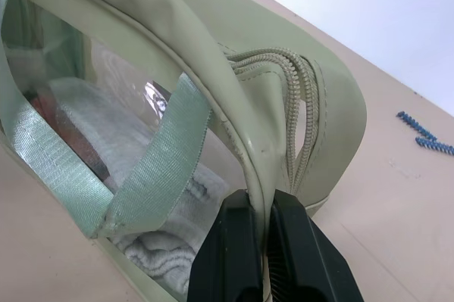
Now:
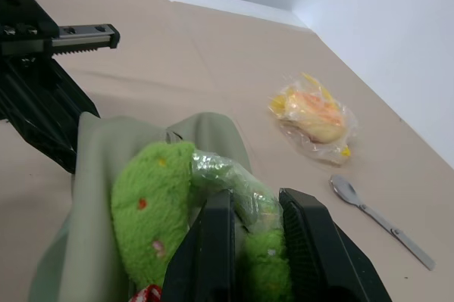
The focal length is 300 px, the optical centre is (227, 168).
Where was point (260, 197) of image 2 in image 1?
moved
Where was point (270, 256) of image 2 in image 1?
moved
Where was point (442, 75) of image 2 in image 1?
out of view
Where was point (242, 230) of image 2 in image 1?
moved
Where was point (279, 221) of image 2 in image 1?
moved
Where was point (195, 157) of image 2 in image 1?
moved
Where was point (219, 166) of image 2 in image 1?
moved
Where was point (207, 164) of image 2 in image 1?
moved
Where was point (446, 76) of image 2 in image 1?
out of view
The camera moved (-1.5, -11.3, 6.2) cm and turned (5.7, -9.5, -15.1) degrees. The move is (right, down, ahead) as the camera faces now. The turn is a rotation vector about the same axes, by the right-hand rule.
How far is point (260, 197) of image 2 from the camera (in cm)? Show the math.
In image 1: it moved, so can't triangulate
Depth ≈ 9.4 cm
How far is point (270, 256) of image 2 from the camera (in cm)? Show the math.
In image 1: it moved, so can't triangulate
Depth ≈ 7.9 cm
